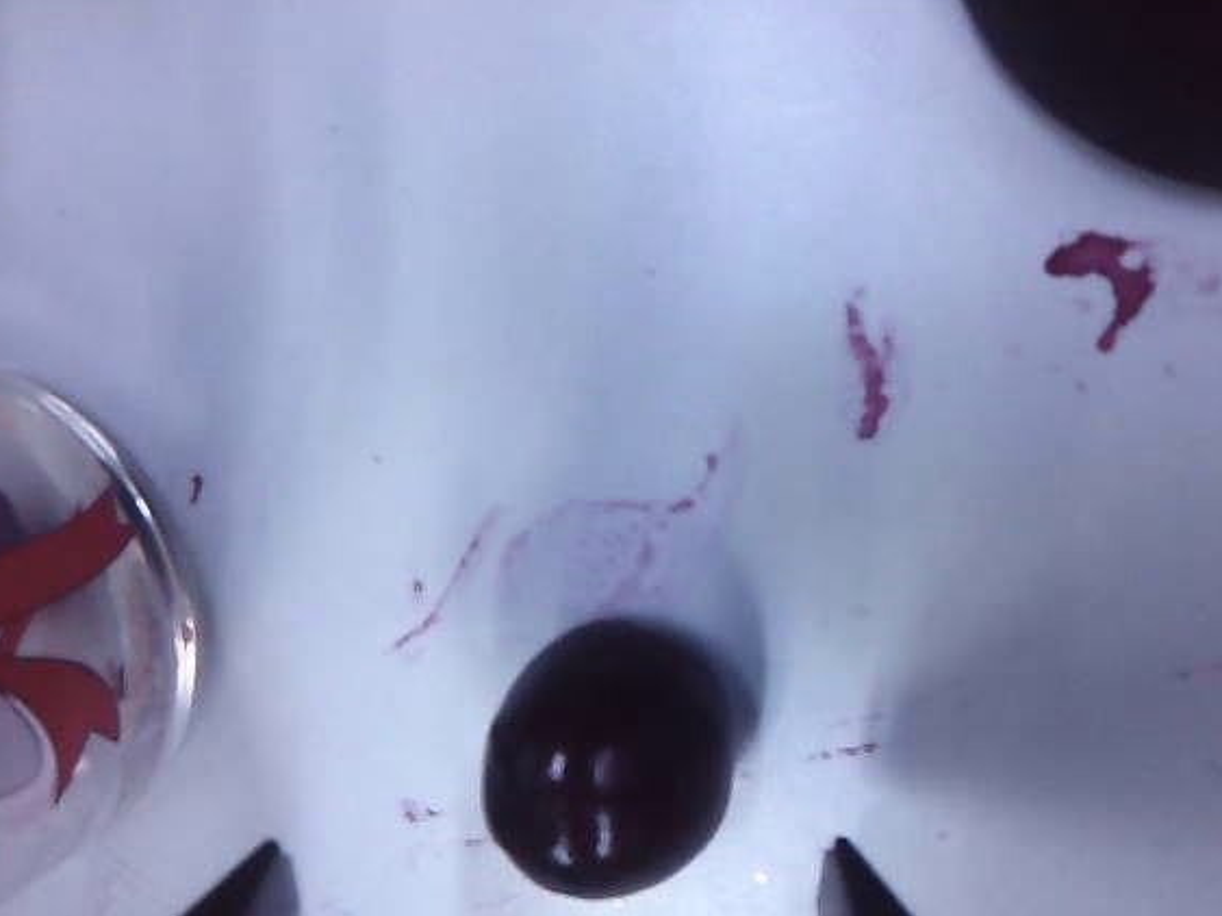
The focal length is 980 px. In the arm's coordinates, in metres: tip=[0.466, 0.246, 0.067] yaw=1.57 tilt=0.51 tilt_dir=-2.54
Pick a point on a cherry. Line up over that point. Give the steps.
Cherry: pixel (611, 758)
Spot straight below the gripper: (586, 811)
Gap right in the image ≈ 0.002 m
Gap up in the image ≈ 0.005 m
Image right, in the arm's axes = (cos(yaw), sin(yaw)) = (cos(1.57), sin(1.57)) = (0.001, 1.000)
Image up, in the arm's axes = (-sin(yaw), cos(yaw)) = (-1.000, 0.001)
Move = gap right * image right + gap up * image up = 0.002 * (0.001, 1.000) + 0.005 * (-1.000, 0.001) = (-0.005, 0.002) m
Target = tip + move = (0.466, 0.246) + (-0.005, 0.002) = (0.461, 0.248) m
Length of the move = sqrt((-0.005)^2 + 0.002^2) = 0.005 m
Lined up before the move (within 0.02 m)? 0.005 < 0.02, so yes
